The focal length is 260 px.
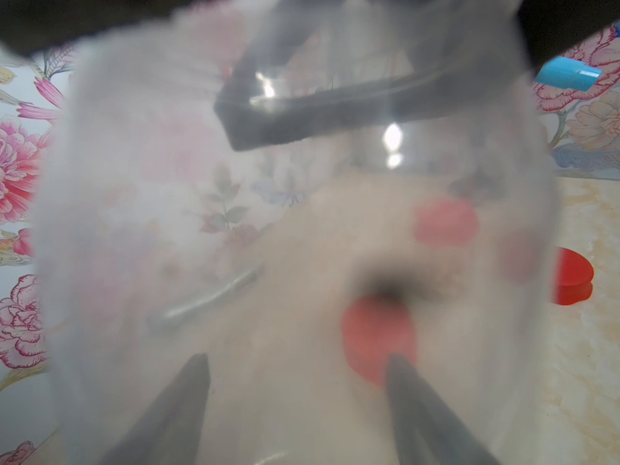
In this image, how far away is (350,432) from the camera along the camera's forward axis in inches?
7.89

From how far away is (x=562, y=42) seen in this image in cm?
6.8

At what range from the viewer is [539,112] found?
20.47 inches

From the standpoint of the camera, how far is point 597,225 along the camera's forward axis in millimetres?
402

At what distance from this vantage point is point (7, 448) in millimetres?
362

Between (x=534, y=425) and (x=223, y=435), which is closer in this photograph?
(x=223, y=435)

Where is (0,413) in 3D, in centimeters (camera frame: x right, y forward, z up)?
(-43.1, 34.9, -23.6)

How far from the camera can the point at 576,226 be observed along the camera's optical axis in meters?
0.41

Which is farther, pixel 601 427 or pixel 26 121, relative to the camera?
pixel 26 121

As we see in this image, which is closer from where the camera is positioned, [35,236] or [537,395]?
[537,395]

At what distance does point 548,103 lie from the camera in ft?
1.65

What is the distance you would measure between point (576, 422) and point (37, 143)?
0.66 metres

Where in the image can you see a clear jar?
(293,241)

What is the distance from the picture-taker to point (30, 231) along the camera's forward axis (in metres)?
0.33

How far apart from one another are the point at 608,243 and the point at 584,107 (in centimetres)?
25.4

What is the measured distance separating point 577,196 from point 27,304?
2.796 ft

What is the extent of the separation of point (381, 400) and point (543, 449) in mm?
144

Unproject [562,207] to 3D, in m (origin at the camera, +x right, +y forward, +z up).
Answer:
(0.410, 0.442, 0.038)
